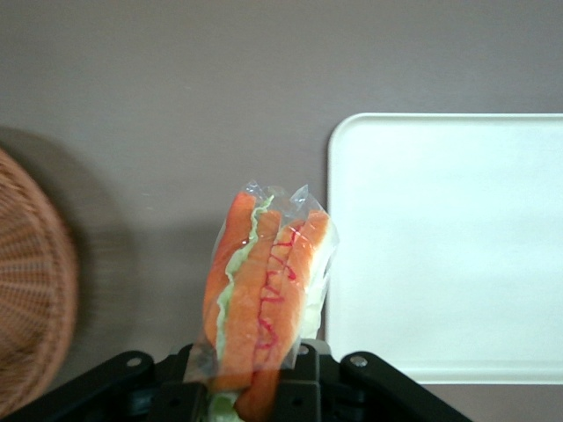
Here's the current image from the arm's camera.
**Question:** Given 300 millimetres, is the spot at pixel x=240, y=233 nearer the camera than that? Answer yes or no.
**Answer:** yes

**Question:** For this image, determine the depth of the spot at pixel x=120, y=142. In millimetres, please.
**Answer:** 328 millimetres

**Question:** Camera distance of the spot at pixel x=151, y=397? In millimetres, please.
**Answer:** 104 millimetres

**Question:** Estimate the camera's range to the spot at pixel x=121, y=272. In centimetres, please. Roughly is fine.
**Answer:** 34 centimetres

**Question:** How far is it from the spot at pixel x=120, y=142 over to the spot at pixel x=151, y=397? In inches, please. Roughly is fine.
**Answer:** 11 inches

